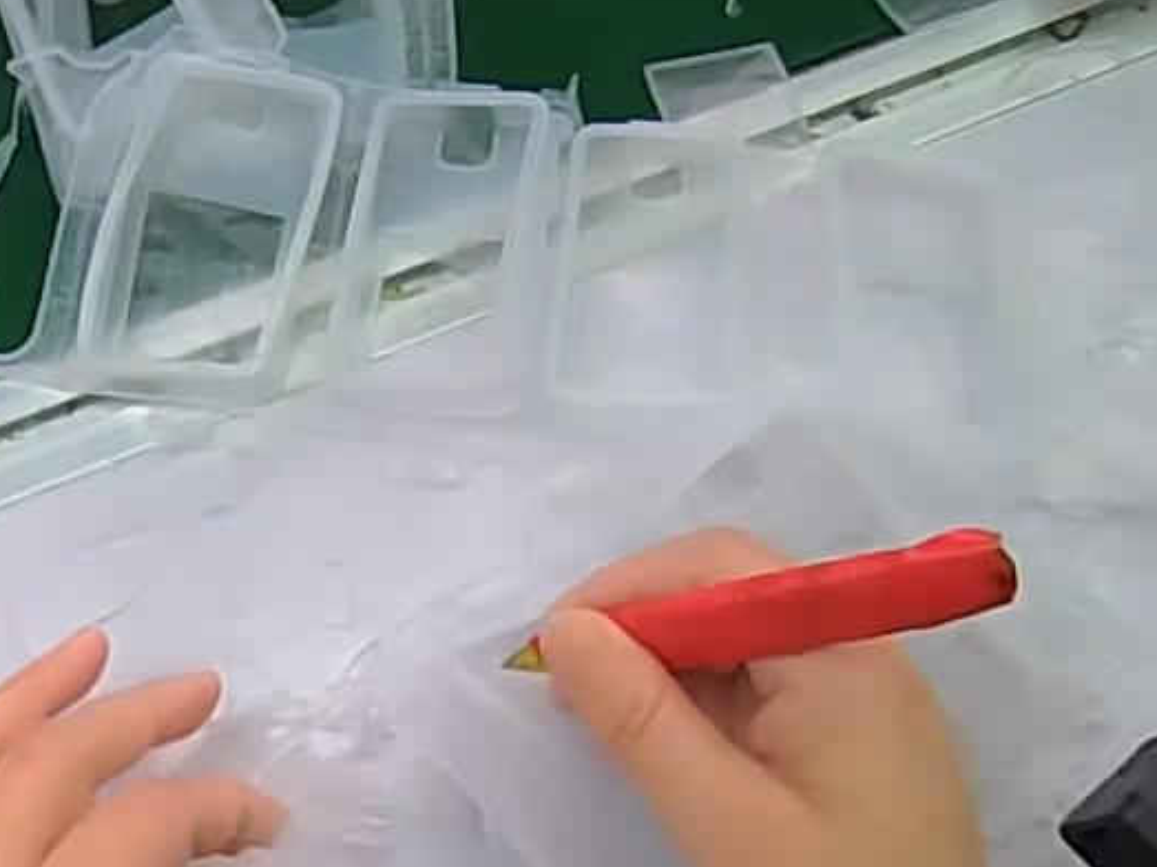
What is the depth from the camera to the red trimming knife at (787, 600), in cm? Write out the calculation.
Edge pixels: (641, 647), (1016, 563)
Physical size parallel to the image plane ≈ 7.6 cm
Size in pixels = sqrt((1016 - 641)^2 + (647 - 563)^2) = 384 px
Focal length ≈ 1250 px
Depth = focal length * physical size / size in pixels = 1250 * 7.6 / 384 = 24.7 cm
